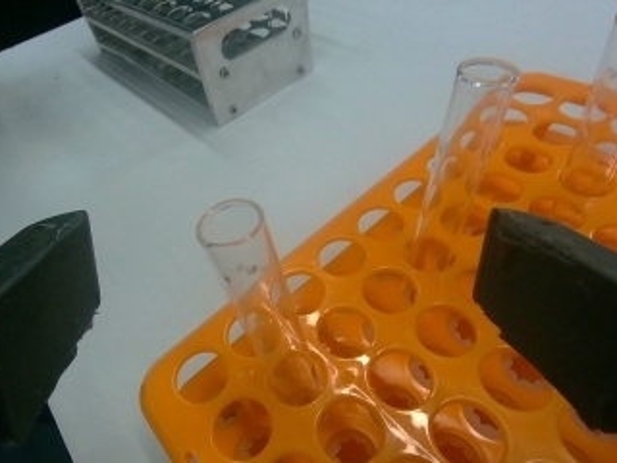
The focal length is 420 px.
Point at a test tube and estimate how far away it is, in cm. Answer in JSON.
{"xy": [486, 76], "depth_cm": 10.8}
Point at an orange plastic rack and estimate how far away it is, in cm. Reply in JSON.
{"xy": [436, 396], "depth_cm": 12.2}
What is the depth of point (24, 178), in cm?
33.2
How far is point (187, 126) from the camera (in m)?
0.335
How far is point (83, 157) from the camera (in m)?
0.334
